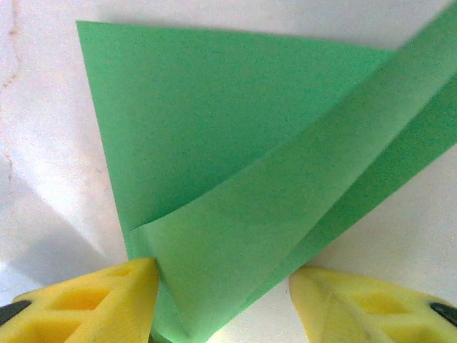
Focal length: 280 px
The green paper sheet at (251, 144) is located 4.8 cm from the end effector's fingertips.
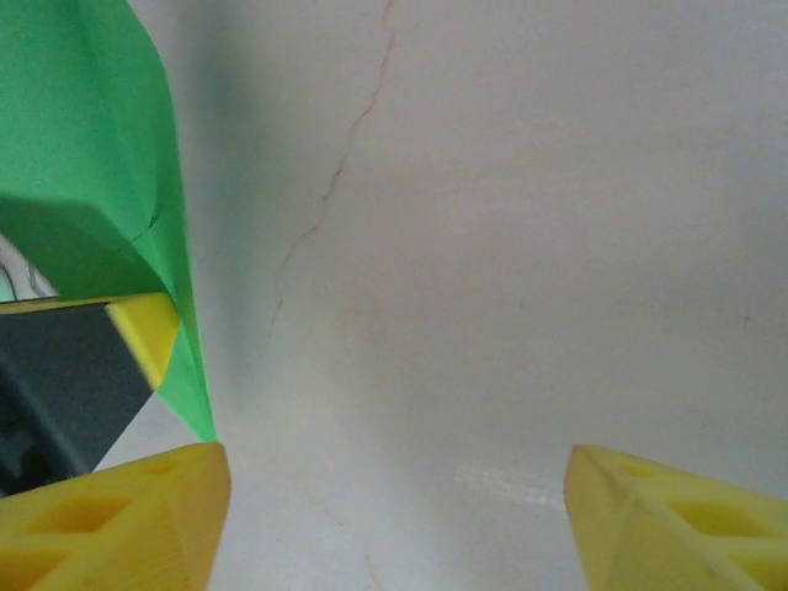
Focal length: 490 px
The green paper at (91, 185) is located 16.1 cm from the end effector's fingertips.
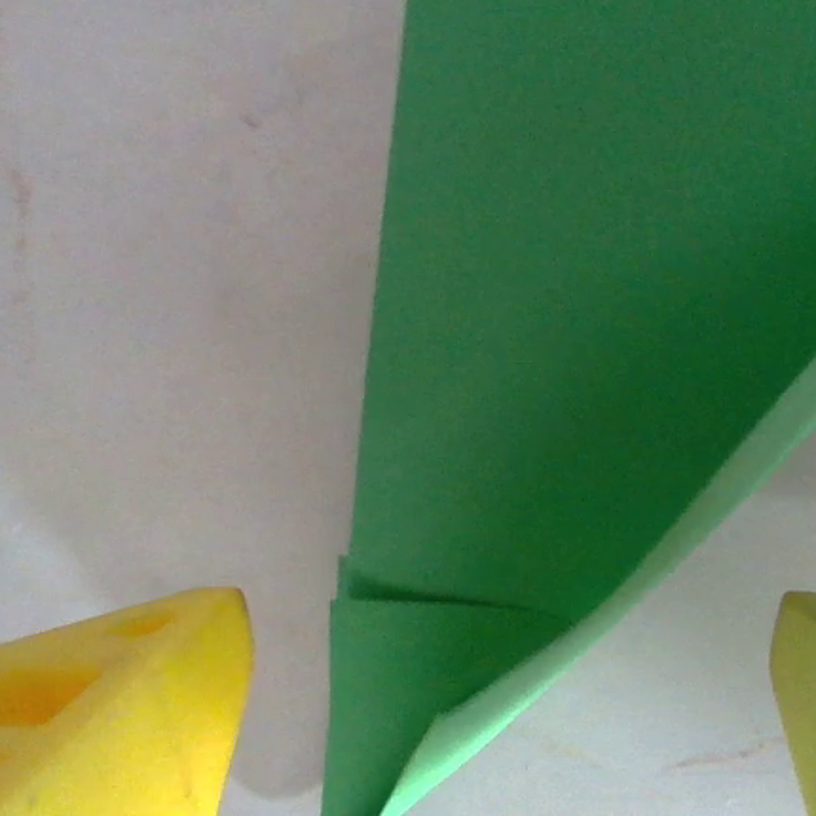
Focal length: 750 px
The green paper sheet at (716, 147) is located 6.4 cm from the end effector's fingertips.
